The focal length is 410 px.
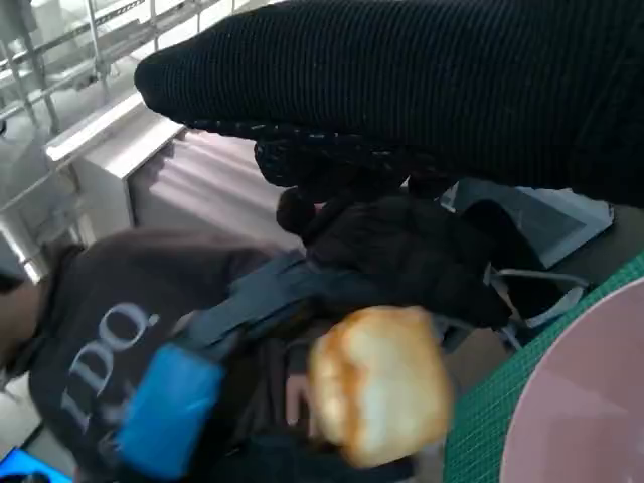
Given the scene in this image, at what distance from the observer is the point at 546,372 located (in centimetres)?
23.6

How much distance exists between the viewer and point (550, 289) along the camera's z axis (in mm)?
1487

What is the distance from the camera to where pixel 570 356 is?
0.23 metres

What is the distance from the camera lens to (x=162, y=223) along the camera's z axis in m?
3.36

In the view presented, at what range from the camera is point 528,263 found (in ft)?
5.01

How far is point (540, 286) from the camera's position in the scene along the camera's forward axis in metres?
1.50

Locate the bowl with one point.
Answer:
(584, 404)
